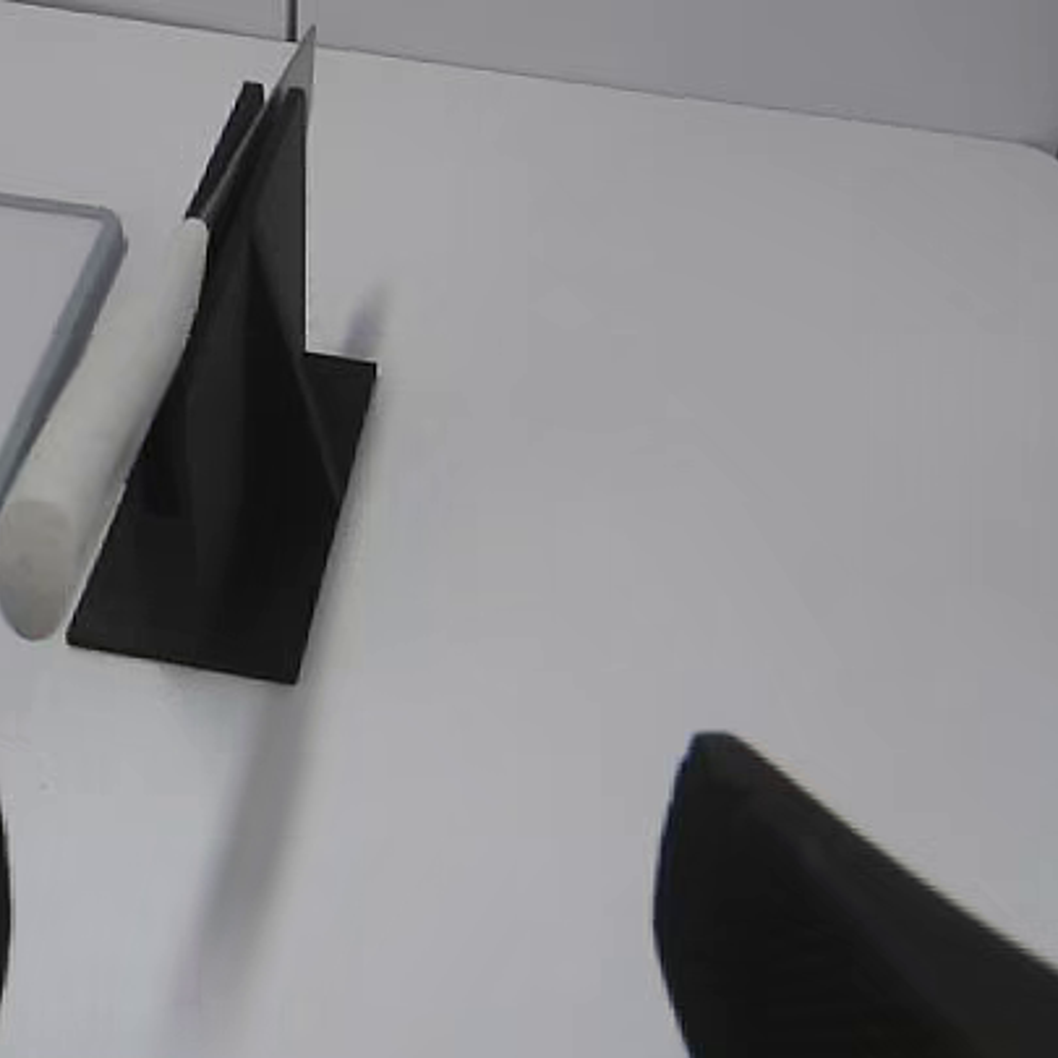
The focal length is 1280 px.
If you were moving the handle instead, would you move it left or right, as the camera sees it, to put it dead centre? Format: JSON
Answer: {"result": "right"}
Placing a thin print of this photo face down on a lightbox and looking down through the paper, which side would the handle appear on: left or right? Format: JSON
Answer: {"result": "right"}
